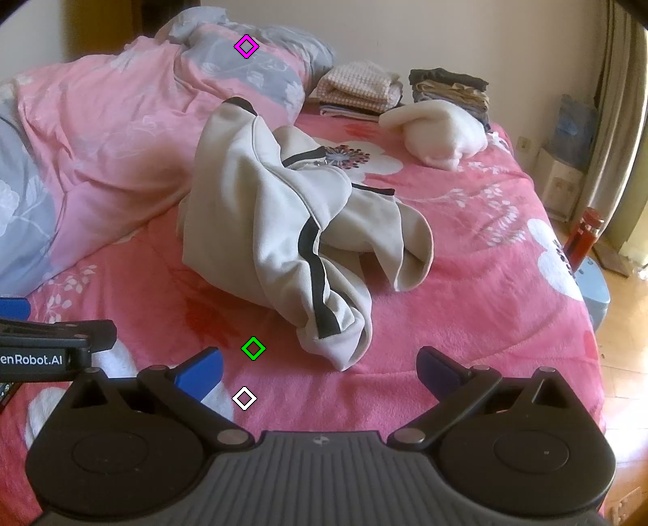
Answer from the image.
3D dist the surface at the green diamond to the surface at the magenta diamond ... 77.4 centimetres.
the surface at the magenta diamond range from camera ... 60.9 centimetres.
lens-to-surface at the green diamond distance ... 28.0 centimetres.
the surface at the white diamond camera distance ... 24.5 centimetres.
